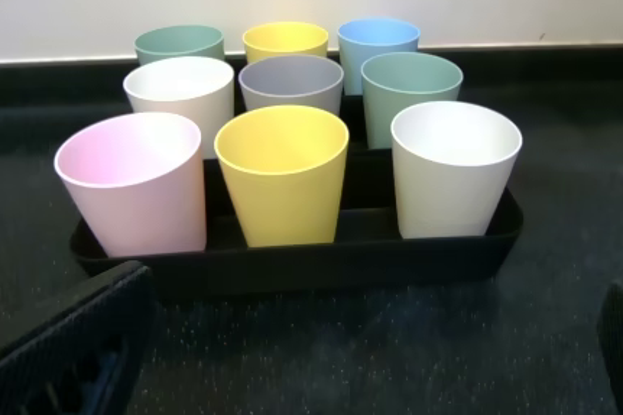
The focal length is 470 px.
Operator: If this photo were flipped top-to-bottom, on which side would the white cup appear, left or right?
Robot: right
Operator: If the robot shifts sideways to the camera's right, does it go away from or toward the white cup?
Robot: toward
